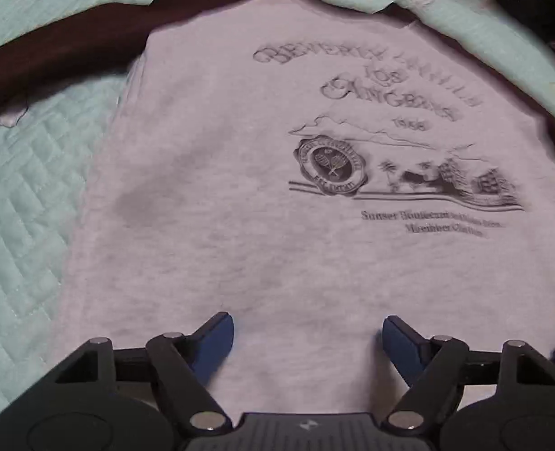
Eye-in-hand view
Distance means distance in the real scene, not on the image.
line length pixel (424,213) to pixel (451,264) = 37 millimeters
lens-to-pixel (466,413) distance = 51 millimeters
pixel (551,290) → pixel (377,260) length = 157 millimeters
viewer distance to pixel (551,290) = 190 millimeters
